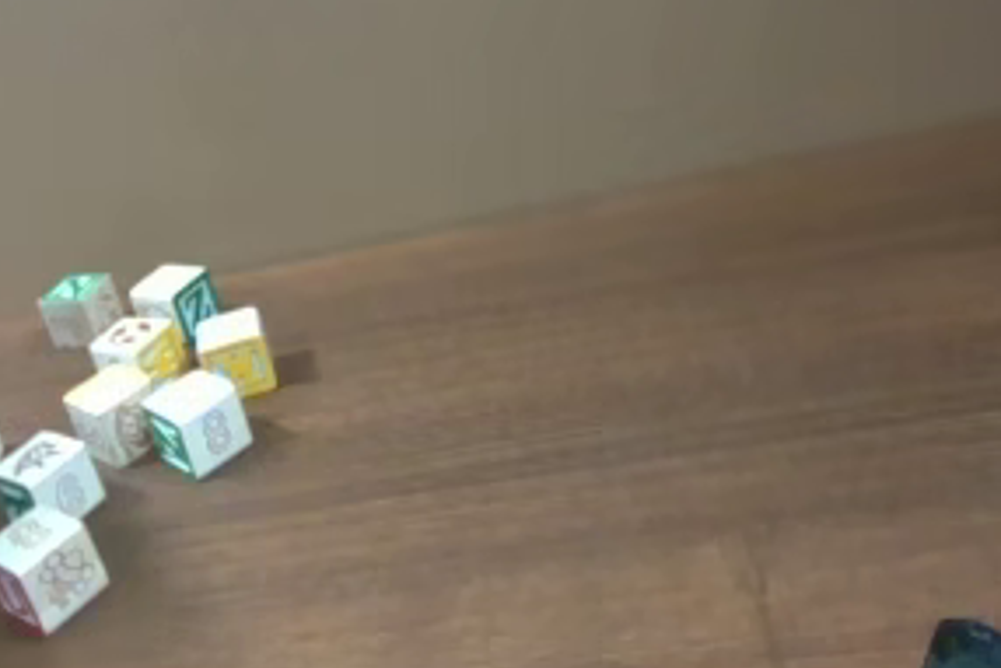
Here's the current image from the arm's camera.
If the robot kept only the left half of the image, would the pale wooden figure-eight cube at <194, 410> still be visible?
Yes.

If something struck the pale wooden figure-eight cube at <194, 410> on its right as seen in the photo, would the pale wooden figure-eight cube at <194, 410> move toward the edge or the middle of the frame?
The edge.

